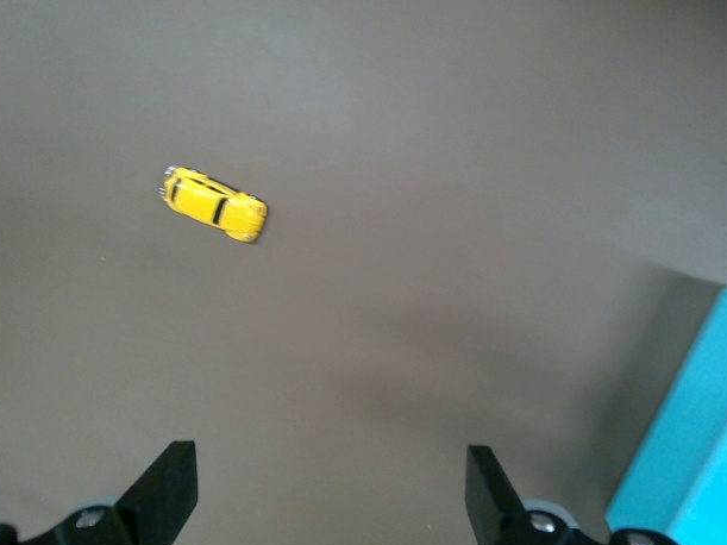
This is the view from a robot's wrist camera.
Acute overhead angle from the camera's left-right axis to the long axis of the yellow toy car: 29 deg
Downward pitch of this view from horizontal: 78 deg
